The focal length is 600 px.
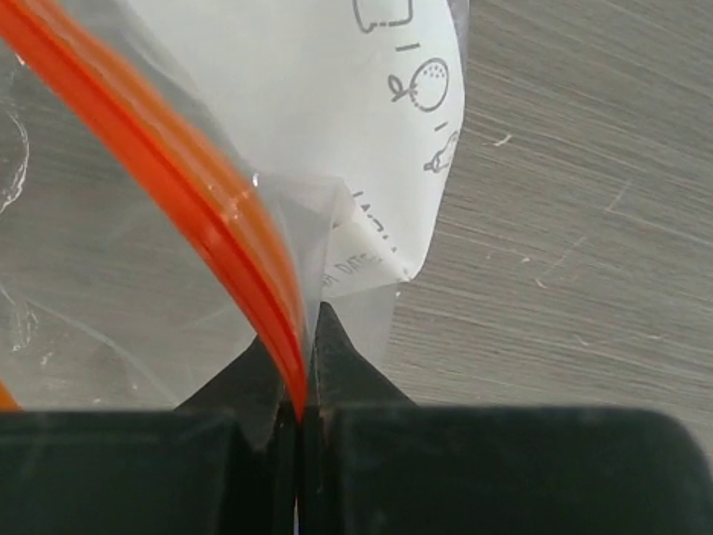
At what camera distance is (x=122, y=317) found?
282mm

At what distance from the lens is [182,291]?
29.2cm

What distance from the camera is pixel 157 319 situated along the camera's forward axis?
28.8 cm

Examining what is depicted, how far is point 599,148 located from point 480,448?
0.391 meters

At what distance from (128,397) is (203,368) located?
1.50 inches

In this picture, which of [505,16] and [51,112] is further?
[505,16]

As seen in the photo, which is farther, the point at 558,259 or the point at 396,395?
the point at 558,259

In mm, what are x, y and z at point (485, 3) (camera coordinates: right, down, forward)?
(75, -155, 350)

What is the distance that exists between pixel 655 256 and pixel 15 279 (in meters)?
0.382

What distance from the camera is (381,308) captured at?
33.4cm

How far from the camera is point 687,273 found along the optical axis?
420 mm

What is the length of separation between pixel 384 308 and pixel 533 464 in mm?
301

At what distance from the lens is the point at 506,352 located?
0.367m

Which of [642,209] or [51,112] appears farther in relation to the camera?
[642,209]

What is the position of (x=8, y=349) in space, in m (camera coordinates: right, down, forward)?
(-0.160, 0.038, 0.264)

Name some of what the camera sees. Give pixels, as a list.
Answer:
- zipper [139, 127]

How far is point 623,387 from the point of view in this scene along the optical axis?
0.402 m

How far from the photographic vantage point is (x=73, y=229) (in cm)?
27.1
